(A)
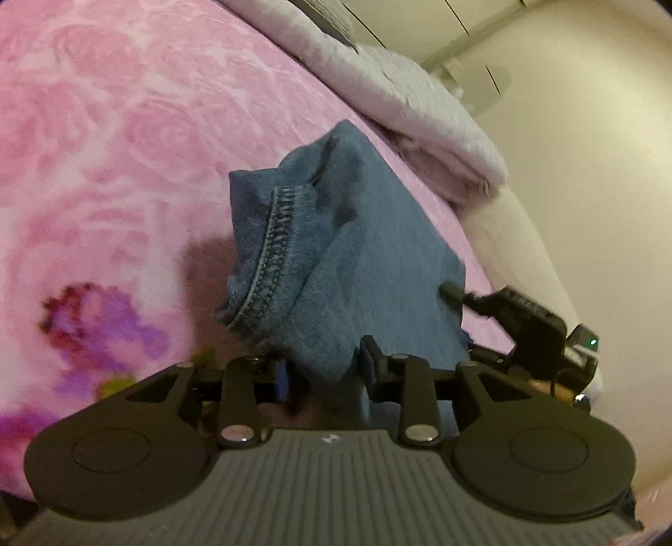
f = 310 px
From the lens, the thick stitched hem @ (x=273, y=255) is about 121 millimeters away.
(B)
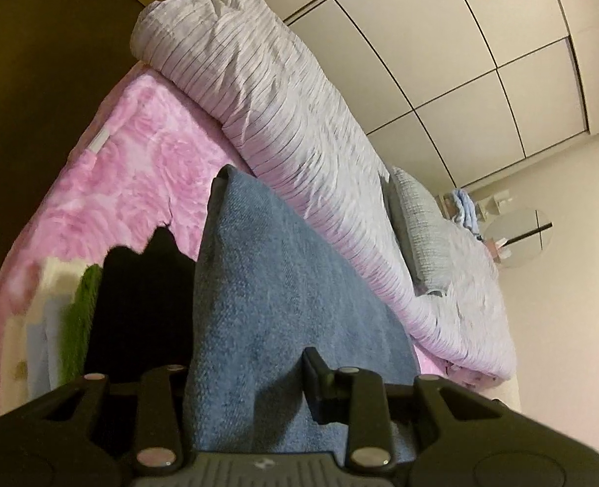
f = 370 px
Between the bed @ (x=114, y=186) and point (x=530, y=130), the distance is 2542 millimeters.
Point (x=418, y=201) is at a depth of 1071 millimeters.
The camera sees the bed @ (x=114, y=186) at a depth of 392 millimeters.
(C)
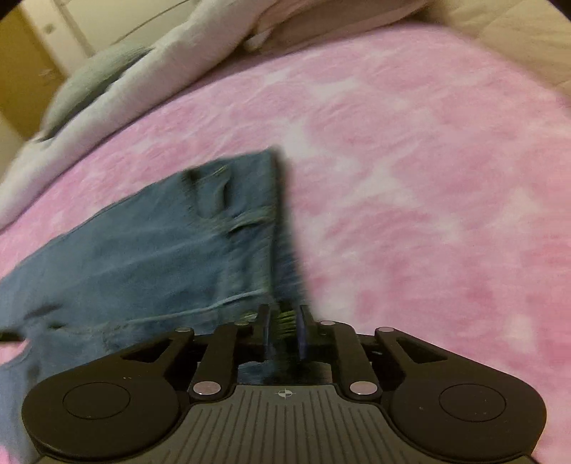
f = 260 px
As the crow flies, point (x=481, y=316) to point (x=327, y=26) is 549 millimeters.
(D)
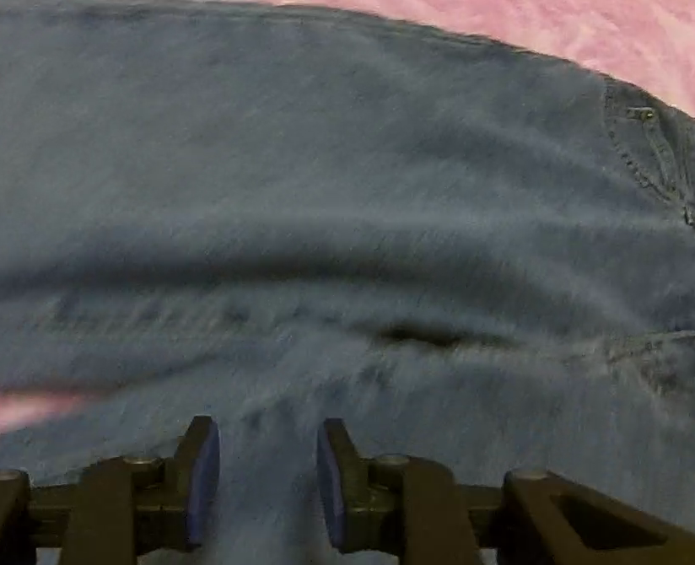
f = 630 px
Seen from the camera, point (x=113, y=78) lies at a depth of 249 millimeters.
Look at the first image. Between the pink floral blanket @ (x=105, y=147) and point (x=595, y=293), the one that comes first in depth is the pink floral blanket @ (x=105, y=147).
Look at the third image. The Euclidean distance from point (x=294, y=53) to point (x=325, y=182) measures 367 millimeters.
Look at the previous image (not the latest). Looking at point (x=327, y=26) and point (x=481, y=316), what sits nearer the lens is point (x=481, y=316).
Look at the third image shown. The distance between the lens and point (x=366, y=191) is 216 millimeters.
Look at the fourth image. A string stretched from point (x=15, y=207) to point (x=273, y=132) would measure 112 millimeters.
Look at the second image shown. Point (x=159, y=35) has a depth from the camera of 493 millimeters.
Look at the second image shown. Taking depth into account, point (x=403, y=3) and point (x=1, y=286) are 1936 millimeters apart.
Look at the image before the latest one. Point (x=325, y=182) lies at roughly 235 millimeters from the camera.
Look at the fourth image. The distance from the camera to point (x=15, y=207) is 207 millimeters.
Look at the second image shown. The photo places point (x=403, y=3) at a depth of 1492 millimeters.
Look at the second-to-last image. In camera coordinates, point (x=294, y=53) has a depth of 419 millimeters.
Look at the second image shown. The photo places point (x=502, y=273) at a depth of 2053 millimeters.
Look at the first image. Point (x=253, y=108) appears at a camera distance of 347 millimeters.
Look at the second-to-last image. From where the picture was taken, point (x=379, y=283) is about 172 millimeters away.
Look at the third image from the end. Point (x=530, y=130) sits 2037 millimeters from the camera.
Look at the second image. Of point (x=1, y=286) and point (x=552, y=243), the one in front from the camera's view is point (x=1, y=286).
